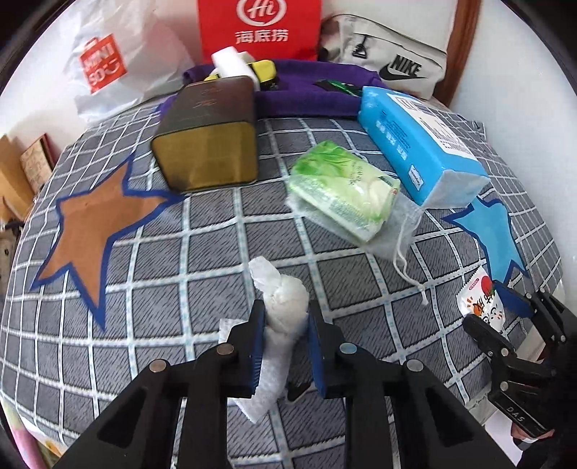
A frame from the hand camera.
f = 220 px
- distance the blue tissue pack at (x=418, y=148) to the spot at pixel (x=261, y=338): 19.0 centimetres
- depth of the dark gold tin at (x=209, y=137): 13.1 centimetres
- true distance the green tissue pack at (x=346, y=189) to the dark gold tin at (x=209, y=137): 10.0 centimetres
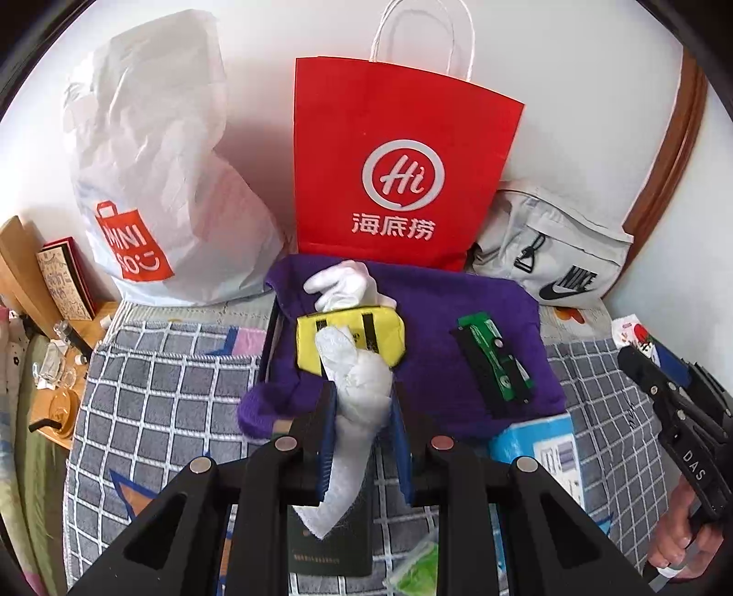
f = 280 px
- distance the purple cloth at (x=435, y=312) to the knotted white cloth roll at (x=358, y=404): 27.0 centimetres
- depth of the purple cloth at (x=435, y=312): 35.5 centimetres
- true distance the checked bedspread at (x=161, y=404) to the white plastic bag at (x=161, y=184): 21.8 centimetres
